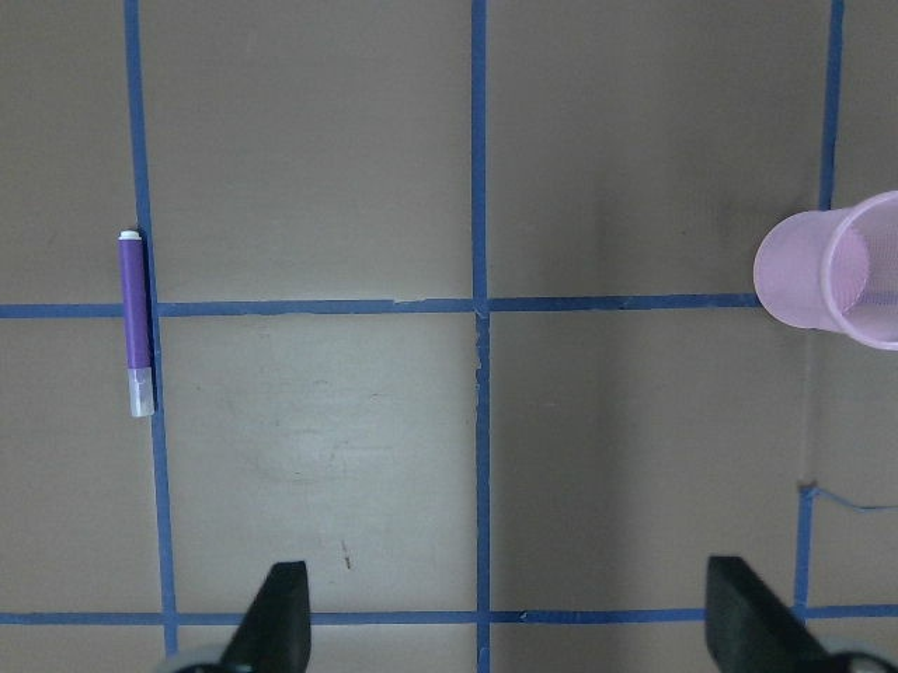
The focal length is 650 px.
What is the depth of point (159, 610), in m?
0.50
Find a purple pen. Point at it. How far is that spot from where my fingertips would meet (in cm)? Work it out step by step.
Where the fingertips would meet: at (503, 572), depth ~ 16.0 cm
Purple pen: at (129, 241), depth ~ 46.2 cm
Ahead = object depth - fingertip depth = 46.2 - 16.0 = 30.2 cm
Right of the fingertips ~ -24.2 cm
Down from the fingertips ~ -12.7 cm
Total distance = sqrt(ahead**2 + right**2 + down**2) = sqrt(30.2**2 + (-24.2)**2 + (-12.7)**2) = 40.7 cm
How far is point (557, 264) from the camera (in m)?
0.47
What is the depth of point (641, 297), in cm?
47.5
